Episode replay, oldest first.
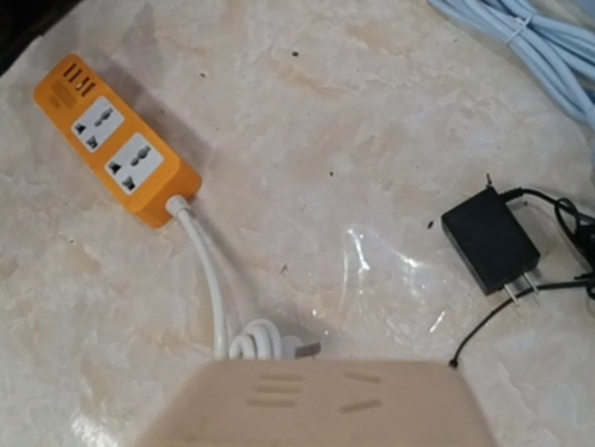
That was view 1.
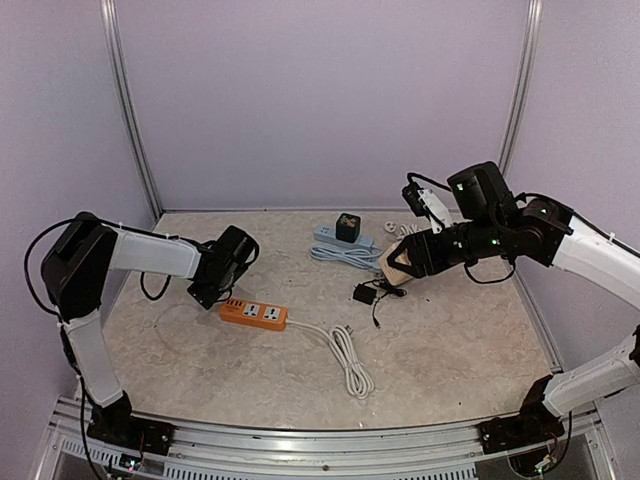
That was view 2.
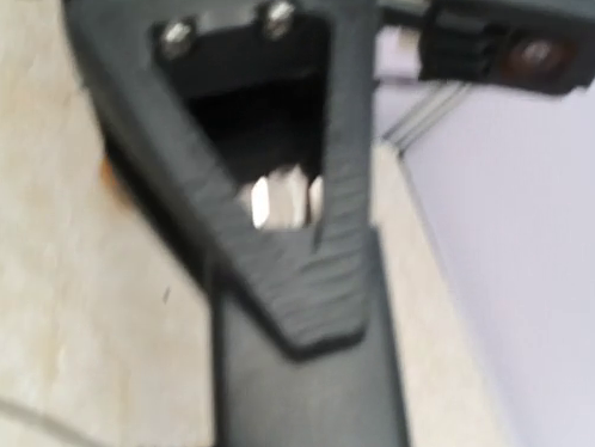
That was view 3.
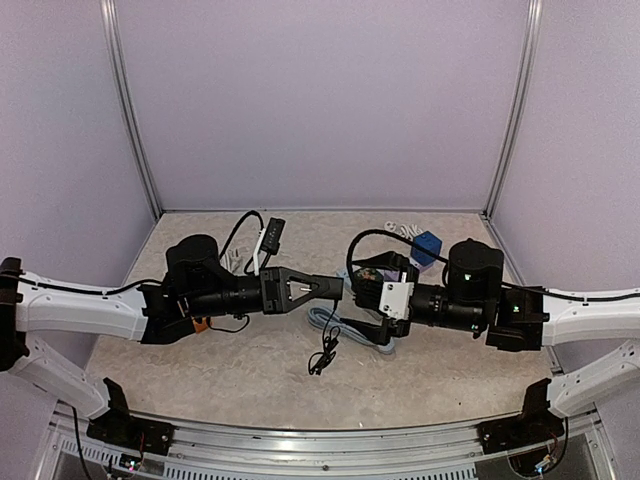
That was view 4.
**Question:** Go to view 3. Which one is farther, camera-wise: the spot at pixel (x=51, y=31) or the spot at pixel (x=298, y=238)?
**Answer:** the spot at pixel (x=51, y=31)

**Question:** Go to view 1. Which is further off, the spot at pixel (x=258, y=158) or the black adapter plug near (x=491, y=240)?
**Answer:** the spot at pixel (x=258, y=158)

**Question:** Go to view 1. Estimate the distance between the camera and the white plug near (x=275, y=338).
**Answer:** around 35.3 centimetres

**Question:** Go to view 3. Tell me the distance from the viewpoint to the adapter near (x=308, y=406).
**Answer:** around 9.7 centimetres

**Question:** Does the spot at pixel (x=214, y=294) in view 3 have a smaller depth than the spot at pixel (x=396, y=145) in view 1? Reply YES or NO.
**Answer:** YES

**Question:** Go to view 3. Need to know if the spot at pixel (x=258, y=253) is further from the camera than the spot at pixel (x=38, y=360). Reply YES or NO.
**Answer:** NO

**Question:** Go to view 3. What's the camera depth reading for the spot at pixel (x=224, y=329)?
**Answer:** around 10.3 centimetres

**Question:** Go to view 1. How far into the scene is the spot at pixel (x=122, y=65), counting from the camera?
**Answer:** around 47.2 centimetres

